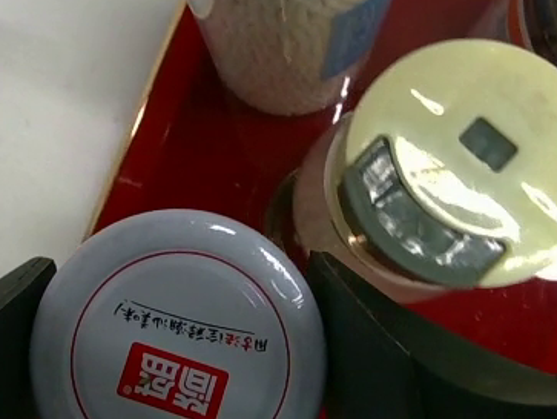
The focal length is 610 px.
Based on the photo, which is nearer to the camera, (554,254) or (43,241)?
(554,254)

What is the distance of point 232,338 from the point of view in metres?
0.111

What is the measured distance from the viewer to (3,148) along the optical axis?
22.7 centimetres

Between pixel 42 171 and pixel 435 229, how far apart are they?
16.5 centimetres

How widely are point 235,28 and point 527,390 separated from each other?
0.103m

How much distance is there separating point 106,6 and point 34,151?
64 mm

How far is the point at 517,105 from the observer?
0.115 m

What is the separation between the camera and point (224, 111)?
22.5 cm

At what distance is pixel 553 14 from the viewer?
0.470ft

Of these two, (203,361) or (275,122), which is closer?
(203,361)

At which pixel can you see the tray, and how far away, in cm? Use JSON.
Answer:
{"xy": [215, 140], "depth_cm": 22.5}

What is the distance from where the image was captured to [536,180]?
11.4cm

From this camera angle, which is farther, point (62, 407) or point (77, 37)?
point (77, 37)

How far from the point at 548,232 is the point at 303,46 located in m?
0.070

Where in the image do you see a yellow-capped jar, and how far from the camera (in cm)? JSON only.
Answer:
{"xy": [468, 163], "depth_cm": 11.5}

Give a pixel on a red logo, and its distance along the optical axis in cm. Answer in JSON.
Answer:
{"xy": [177, 372], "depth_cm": 11.0}

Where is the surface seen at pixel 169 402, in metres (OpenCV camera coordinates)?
(-0.020, 0.035, 0.109)

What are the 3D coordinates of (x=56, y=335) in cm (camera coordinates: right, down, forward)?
(-4.2, 2.4, 11.1)

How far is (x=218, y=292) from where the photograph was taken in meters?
0.113

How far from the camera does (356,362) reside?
0.107 meters
